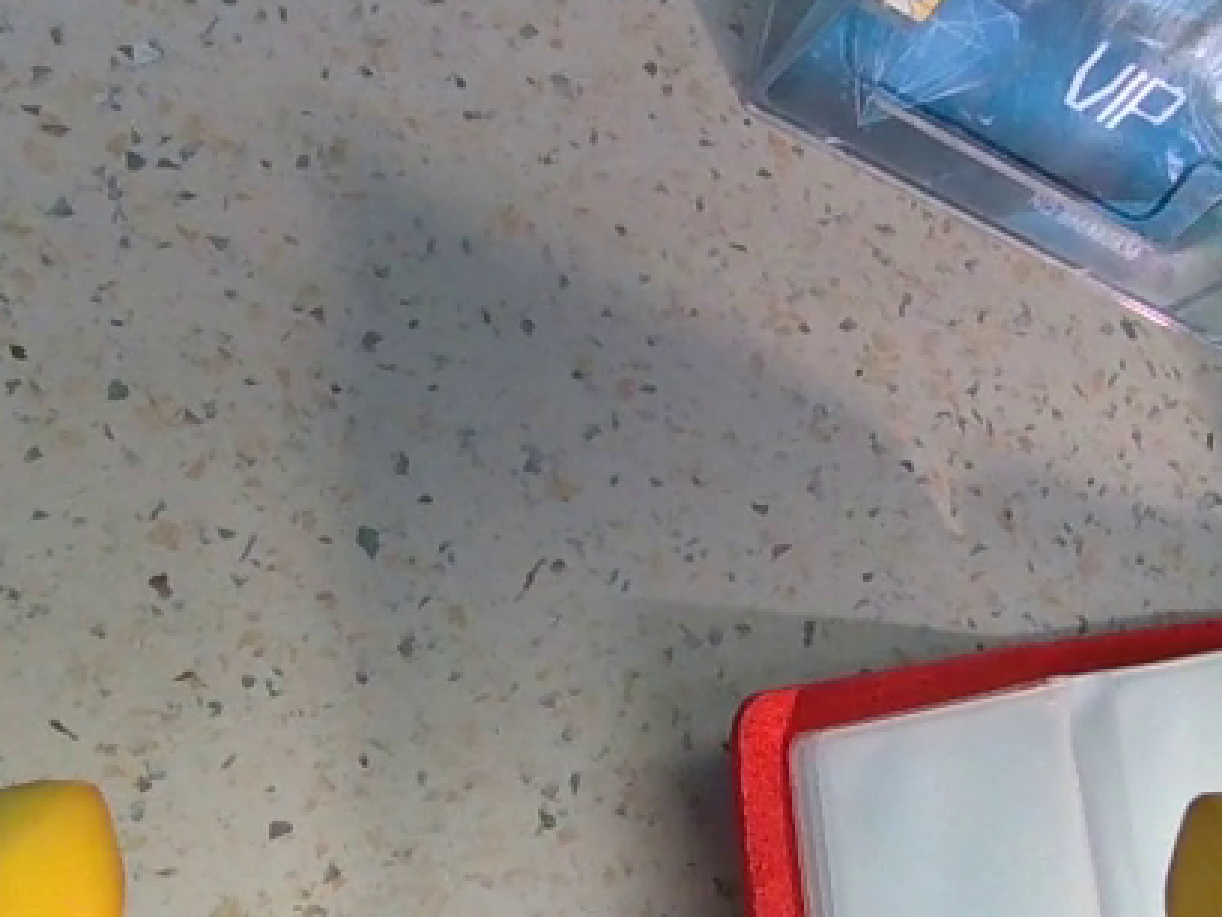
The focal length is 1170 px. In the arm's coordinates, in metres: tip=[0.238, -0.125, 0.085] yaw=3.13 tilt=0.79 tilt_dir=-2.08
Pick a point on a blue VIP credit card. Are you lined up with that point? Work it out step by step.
Blue VIP credit card: pixel (1032, 22)
Going straight down, the gripper lands at: (403, 773)
Gap right in the picture ~ 0.090 m
Gap up in the picture ~ 0.118 m
Picture right, in the arm's axes = (cos(yaw), sin(yaw)) = (cos(3.13), sin(3.13)) = (-1.000, 0.012)
Picture up, in the arm's axes = (-sin(yaw), cos(yaw)) = (-0.012, -1.000)
Move = gap right * picture right + gap up * picture up = 0.090 * (-1.000, 0.012) + 0.118 * (-0.012, -1.000) = (-0.091, -0.117) m
Target = tip + move = (0.238, -0.125) + (-0.091, -0.117) = (0.147, -0.242) m
Length of the move = sqrt((-0.091)**2 + (-0.117)**2) = 0.148 m
Lined up (within 0.02 m)? 0.148 >= 0.02, so no
